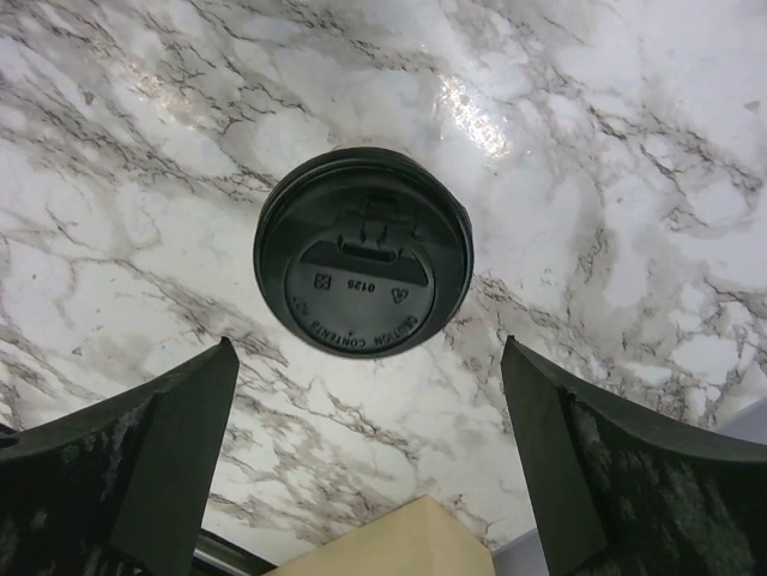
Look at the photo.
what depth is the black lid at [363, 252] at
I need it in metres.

0.179 metres.

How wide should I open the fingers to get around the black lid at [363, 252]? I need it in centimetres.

8.6 centimetres.

